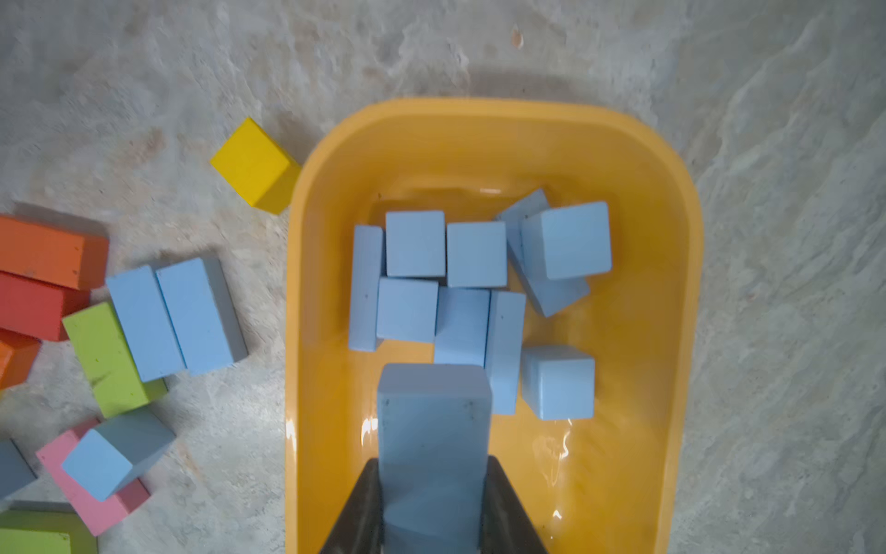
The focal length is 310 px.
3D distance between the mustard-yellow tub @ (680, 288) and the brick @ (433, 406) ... 12 cm
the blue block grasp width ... 3 cm
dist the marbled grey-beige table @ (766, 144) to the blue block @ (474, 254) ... 19 cm
